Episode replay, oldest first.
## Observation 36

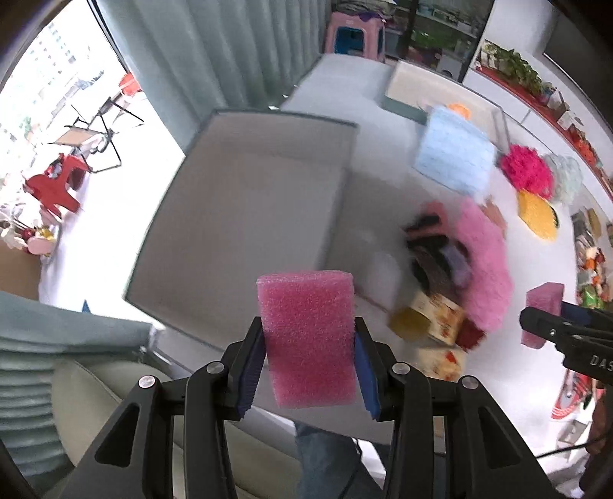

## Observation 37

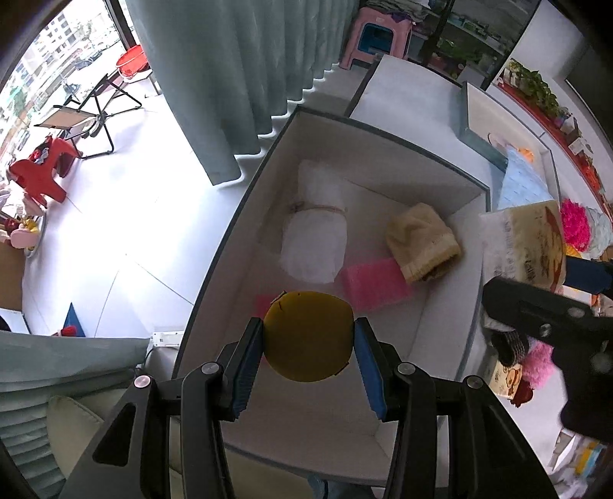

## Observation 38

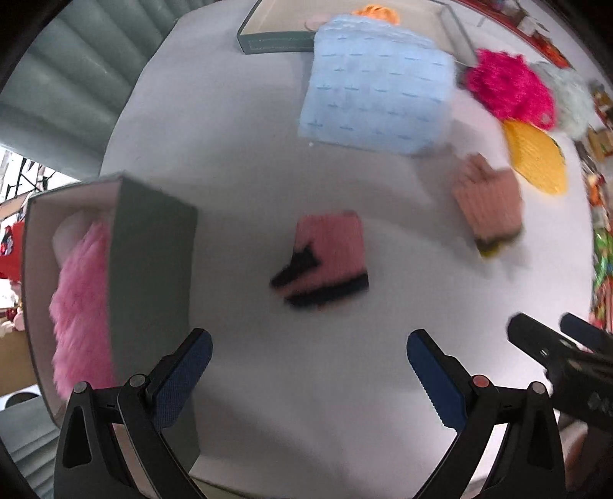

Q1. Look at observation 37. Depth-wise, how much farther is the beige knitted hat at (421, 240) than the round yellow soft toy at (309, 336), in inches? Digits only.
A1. 4.0

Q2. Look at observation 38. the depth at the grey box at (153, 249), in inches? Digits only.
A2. 5.4

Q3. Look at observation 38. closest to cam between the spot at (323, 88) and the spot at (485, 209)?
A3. spot at (485, 209)

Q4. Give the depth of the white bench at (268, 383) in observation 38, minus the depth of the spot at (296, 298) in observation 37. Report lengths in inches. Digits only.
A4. 3.0

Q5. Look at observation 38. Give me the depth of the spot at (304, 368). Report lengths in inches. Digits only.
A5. 7.5

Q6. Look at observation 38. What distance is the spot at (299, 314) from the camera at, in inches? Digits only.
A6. 7.5

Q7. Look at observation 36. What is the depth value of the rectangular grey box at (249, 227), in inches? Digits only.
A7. 12.2

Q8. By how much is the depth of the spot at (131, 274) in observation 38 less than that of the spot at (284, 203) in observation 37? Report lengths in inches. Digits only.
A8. 5.4

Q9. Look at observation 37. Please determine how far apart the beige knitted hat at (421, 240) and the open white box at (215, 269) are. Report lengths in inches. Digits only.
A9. 7.2

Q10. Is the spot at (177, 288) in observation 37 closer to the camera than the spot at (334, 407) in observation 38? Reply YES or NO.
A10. NO

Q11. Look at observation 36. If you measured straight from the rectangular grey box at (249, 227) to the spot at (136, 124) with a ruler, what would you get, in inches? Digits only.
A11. 69.0

